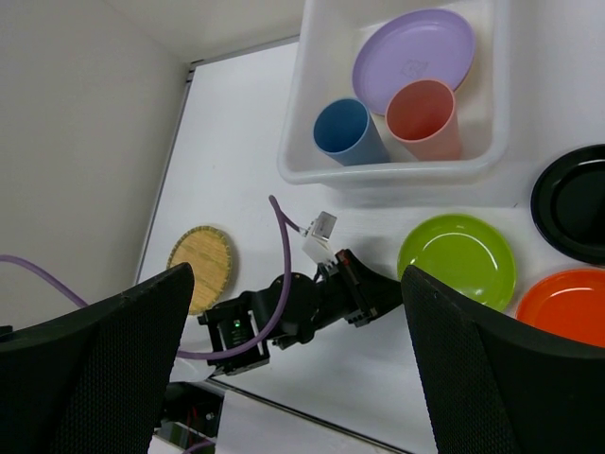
> Looking at this photo, is the spot at pixel 541,425 farther from the camera than the spot at pixel 5,164? Reply YES or NO.
NO
> Looking at this photo, is the spot at pixel 412,414 farther from the camera than the spot at pixel 117,126? Reply YES or NO.
NO
> How far is the spot at pixel 385,309 from where the picture was taken?
about 491 millimeters
